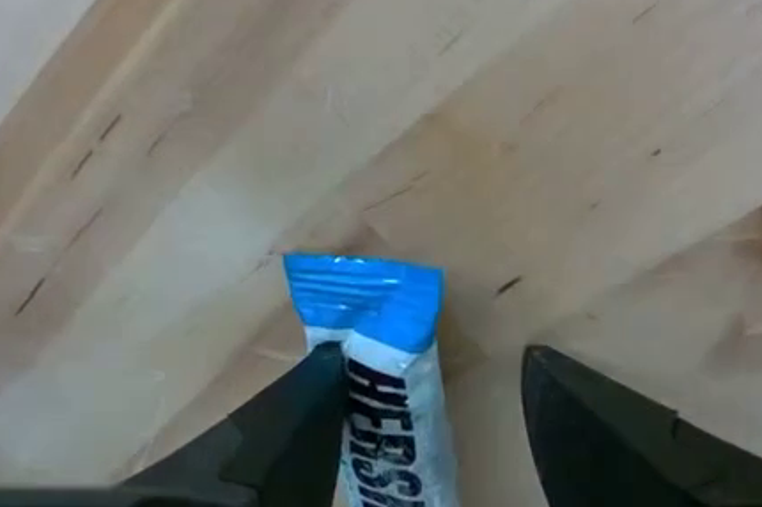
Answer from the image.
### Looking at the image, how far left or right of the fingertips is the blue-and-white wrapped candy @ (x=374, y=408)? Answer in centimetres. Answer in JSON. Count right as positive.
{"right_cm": -1.1}

